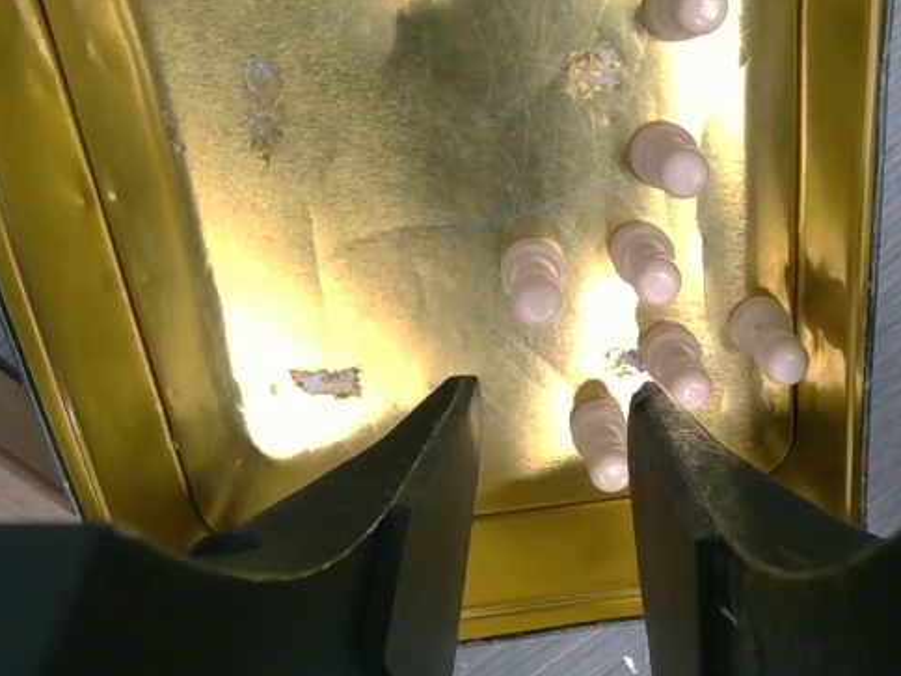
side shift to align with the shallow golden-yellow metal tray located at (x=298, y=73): left 2.3 in
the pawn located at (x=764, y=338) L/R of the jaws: right
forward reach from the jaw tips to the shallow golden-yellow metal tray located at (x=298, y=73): 3.0 in
